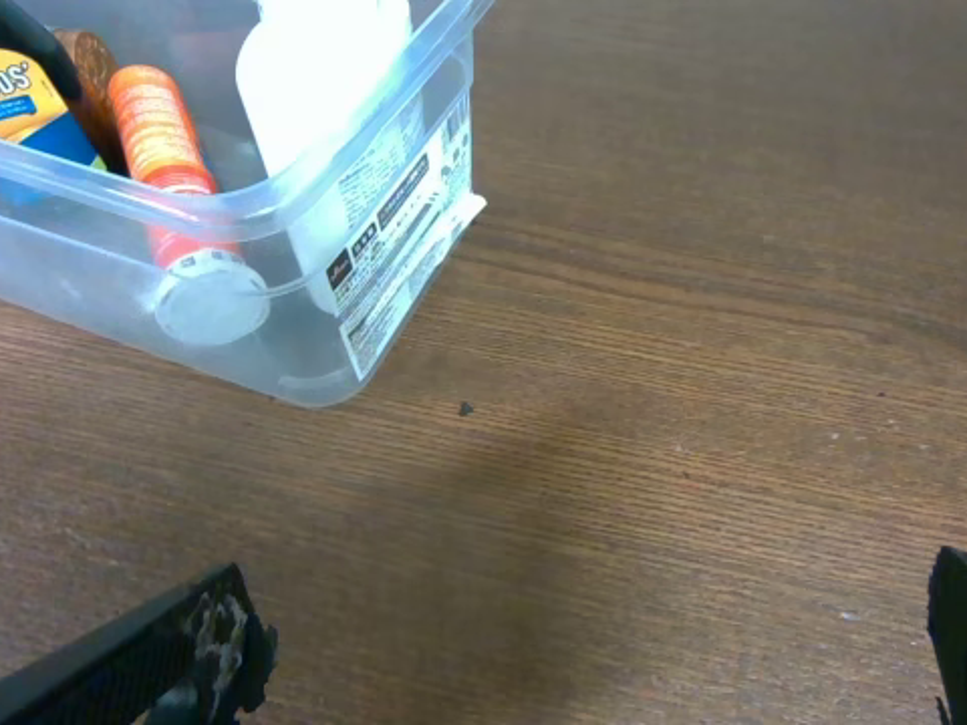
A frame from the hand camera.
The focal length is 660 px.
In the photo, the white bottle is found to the left of the gripper.
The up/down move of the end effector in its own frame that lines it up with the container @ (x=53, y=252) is 2.3 cm up.
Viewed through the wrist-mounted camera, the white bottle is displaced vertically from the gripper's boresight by 7.5 cm up.
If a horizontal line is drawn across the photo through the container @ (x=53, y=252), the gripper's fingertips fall below it.
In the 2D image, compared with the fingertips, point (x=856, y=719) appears lower.
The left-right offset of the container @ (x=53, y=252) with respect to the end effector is 14.4 cm left.
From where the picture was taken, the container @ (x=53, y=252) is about 18.1 cm away.
